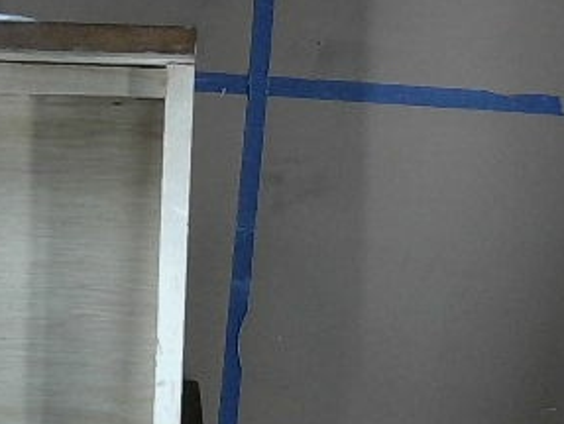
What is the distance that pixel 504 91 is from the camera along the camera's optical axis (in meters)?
0.469

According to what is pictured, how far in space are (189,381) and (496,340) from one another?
0.536 ft

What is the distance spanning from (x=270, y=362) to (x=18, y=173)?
197mm

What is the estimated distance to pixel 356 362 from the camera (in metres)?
0.492

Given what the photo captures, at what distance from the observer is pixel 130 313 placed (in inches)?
13.90

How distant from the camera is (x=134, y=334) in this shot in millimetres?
354

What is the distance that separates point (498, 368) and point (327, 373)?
91 millimetres

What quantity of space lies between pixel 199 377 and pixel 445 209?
15.6cm

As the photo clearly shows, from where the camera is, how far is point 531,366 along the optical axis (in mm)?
502

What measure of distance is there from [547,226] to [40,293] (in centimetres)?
27.0

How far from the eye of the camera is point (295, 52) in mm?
454

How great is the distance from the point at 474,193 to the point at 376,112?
6.7 cm

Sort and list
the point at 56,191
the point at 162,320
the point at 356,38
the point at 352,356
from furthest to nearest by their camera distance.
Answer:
the point at 352,356, the point at 356,38, the point at 56,191, the point at 162,320

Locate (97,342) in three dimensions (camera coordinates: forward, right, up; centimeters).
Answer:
(35.3, -7.2, -5.1)

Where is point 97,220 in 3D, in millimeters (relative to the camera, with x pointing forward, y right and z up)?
(347, -71, -4)

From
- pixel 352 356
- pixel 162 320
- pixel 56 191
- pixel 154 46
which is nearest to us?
pixel 154 46

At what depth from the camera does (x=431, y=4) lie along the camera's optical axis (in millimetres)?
456

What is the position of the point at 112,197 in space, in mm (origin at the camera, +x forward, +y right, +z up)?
(347, -65, 6)

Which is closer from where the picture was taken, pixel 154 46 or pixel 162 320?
pixel 154 46

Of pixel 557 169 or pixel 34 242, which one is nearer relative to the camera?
pixel 34 242

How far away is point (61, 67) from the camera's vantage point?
0.298 metres

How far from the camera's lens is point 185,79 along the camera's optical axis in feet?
0.979

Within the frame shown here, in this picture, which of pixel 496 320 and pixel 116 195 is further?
pixel 496 320
